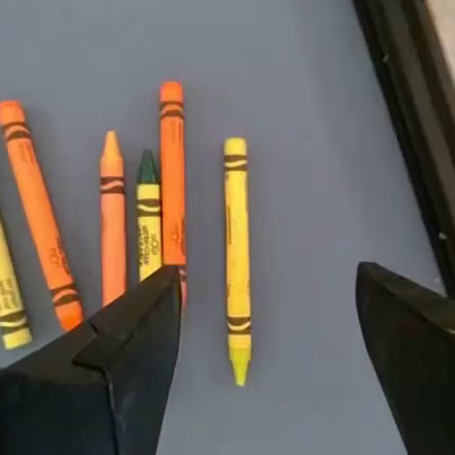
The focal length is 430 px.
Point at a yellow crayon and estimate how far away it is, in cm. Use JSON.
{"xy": [236, 180], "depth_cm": 16.2}
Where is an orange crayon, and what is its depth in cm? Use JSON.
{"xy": [11, 113], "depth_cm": 15.1}
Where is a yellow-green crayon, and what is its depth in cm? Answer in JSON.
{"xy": [147, 190], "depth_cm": 15.7}
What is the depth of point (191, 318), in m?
0.161
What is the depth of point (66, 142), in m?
0.160
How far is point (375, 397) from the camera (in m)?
0.169
